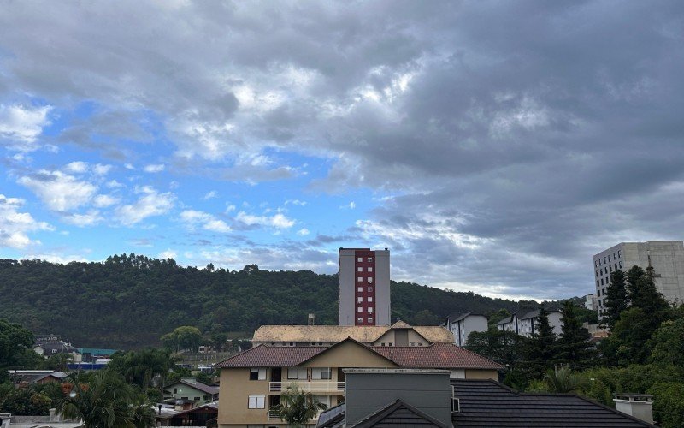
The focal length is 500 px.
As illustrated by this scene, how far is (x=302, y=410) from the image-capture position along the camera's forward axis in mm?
36500

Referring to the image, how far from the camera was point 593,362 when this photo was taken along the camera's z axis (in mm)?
55750

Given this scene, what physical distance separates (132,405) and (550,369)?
1600 inches

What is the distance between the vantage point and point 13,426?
46.9 metres

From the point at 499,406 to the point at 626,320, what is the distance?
158 ft

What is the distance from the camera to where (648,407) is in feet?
63.1

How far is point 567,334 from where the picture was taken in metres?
57.0

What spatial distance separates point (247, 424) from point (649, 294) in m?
44.3

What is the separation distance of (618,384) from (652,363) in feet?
30.0

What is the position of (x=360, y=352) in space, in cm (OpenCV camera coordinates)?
(171, 1287, 4694)

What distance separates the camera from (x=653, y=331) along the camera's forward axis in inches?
2062

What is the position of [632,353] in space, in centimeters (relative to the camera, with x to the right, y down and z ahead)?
(3052, 1461, 5297)

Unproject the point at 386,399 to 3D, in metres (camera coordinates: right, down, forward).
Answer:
(1.53, 6.44, 17.52)

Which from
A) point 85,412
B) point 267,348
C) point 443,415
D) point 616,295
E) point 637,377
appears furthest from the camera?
point 616,295

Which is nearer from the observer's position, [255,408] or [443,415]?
[443,415]

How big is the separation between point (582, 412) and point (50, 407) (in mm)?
59867

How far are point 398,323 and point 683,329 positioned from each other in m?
42.0

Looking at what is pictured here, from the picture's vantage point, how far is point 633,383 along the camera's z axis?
131 feet

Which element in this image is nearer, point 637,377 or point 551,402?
point 551,402

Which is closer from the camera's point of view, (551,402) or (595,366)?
(551,402)

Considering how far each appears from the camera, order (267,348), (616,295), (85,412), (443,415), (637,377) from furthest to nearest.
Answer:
(616,295) → (267,348) → (637,377) → (85,412) → (443,415)

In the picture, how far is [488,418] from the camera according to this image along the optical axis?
17.7 meters

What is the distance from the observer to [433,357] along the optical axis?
49.4 meters
